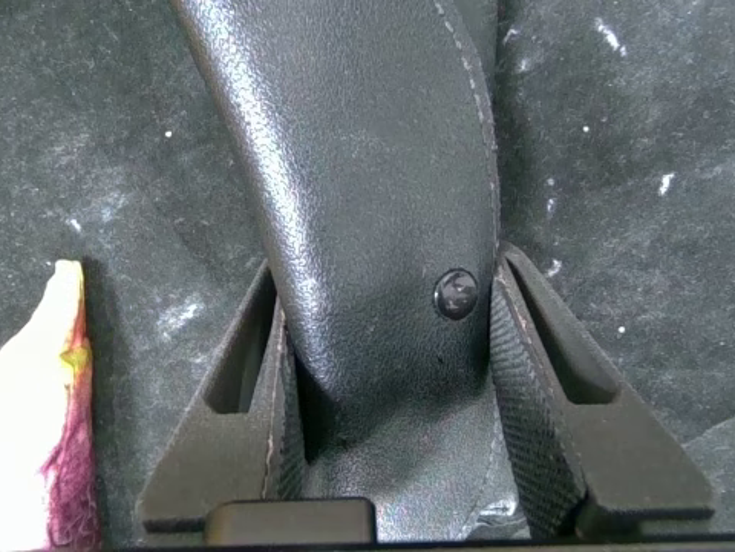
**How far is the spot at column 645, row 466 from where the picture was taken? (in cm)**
Around 9.1 cm.

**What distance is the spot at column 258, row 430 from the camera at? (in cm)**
Around 9.9 cm.

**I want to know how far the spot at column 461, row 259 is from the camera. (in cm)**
Around 12.9 cm.

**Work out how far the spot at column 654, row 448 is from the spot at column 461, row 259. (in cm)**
Around 5.9 cm.

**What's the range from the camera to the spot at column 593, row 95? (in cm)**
Around 12.4 cm.

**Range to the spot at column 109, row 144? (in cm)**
Around 12.1 cm.

